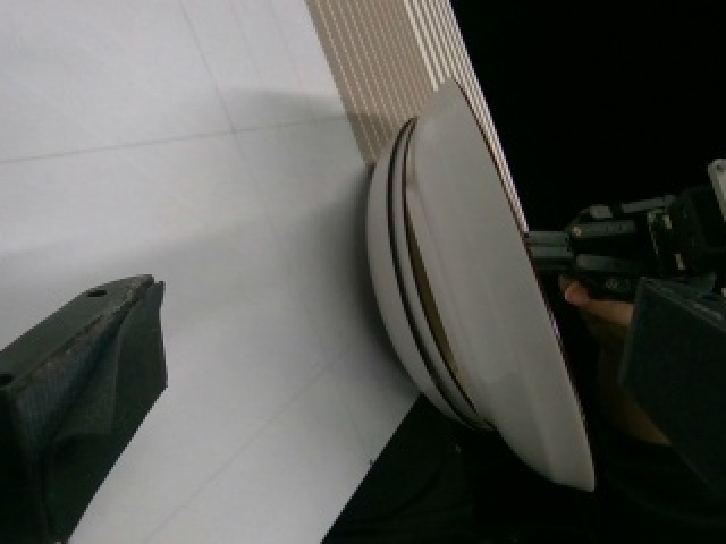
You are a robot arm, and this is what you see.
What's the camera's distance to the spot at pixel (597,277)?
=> 30.7 cm
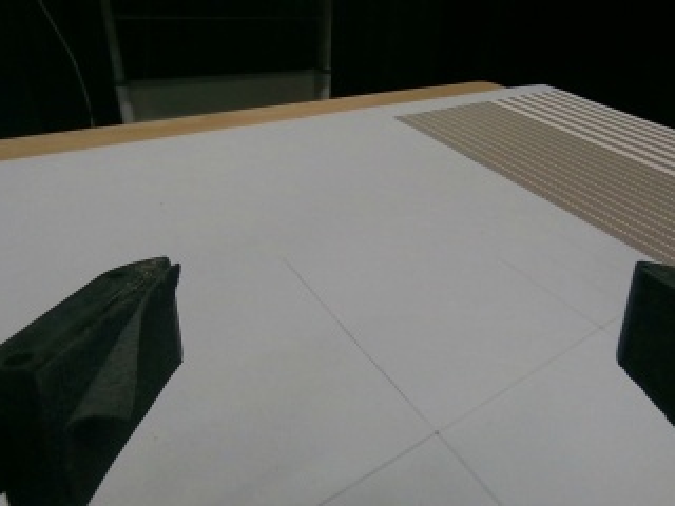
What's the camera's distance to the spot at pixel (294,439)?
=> 17.8 cm
